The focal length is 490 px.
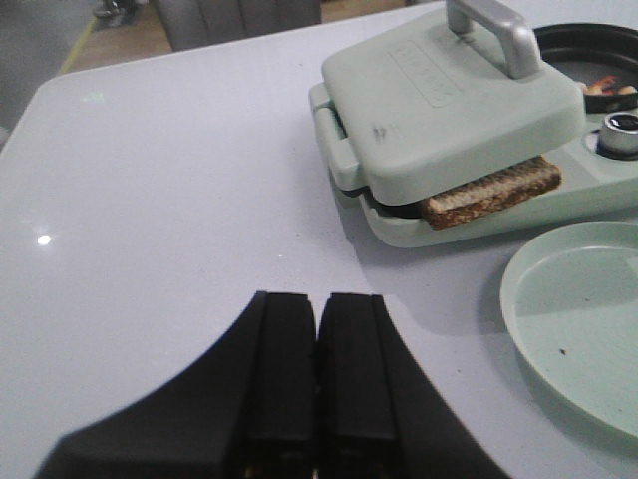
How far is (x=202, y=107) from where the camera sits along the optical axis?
697 millimetres

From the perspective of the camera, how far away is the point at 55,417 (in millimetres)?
354

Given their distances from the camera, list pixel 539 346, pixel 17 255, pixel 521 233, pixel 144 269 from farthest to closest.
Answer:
pixel 17 255 → pixel 144 269 → pixel 521 233 → pixel 539 346

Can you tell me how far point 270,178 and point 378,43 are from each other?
18.3cm

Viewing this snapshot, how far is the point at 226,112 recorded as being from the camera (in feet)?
2.224

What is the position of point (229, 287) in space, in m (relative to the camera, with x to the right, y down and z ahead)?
(-0.079, 0.062, 0.428)

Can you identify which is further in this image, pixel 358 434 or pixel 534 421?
pixel 534 421

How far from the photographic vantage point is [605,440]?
294 mm

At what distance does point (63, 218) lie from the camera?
0.539m

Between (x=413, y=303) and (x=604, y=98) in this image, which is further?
(x=604, y=98)

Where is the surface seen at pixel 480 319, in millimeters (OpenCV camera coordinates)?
(121, 77, 370)

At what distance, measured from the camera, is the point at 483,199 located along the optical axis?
35.9 centimetres

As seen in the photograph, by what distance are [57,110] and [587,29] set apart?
726mm

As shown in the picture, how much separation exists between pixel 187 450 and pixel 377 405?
0.098ft

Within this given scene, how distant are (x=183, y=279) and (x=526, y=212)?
0.297 metres

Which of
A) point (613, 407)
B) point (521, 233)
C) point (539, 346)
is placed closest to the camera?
point (613, 407)

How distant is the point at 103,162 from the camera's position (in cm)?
61.8

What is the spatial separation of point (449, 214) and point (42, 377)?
1.096 ft

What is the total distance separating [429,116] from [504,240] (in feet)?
0.435

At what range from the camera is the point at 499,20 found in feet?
1.219

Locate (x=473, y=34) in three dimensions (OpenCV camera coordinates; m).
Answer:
(0.140, -0.167, 0.449)

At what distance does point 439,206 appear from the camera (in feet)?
1.176

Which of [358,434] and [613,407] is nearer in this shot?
[358,434]
